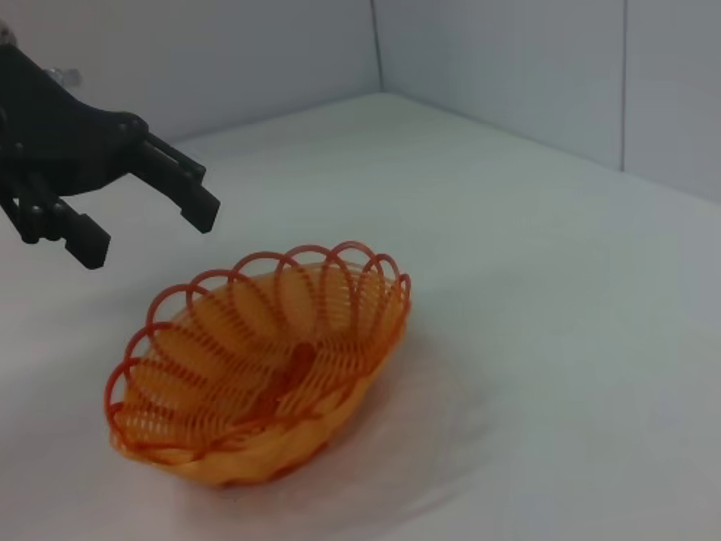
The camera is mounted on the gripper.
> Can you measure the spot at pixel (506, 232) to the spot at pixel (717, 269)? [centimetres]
14.7 cm
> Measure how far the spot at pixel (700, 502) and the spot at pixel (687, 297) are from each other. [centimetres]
17.5 cm
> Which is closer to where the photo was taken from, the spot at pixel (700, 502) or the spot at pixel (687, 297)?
the spot at pixel (700, 502)
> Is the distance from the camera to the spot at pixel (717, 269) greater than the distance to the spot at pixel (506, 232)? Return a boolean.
false
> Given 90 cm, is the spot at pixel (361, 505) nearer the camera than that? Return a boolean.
true
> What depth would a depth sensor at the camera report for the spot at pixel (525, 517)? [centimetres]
36.0 cm
